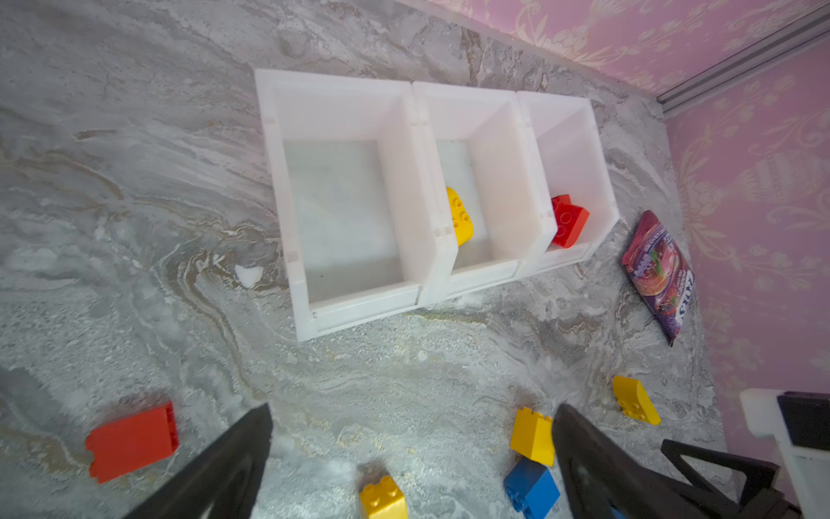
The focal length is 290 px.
Which way, right or left in the image, would the small red square plastic brick located at [128, 444] be shoved if the yellow lego located at [531, 442] were pushed straight into it?
Left.
Scanning the image like a line of English text, which would you come to first, the small red square plastic brick located at [128, 444] or the yellow lego located at [531, 442]?
The small red square plastic brick.
Someone says the red lego located at [572, 215] is farther from the camera than the small red square plastic brick located at [128, 444]. Are they right?
Yes.
If y coordinates were measured upward from the bottom edge of the photo, which of the red lego located at [572, 215] or the small red square plastic brick located at [128, 444] would have the smaller y?
The small red square plastic brick.
If the only one of the yellow lego located at [531, 442] and the small red square plastic brick located at [128, 444] left unmoved is the one nearest the lens, is the yellow lego located at [531, 442] left unmoved?
No.
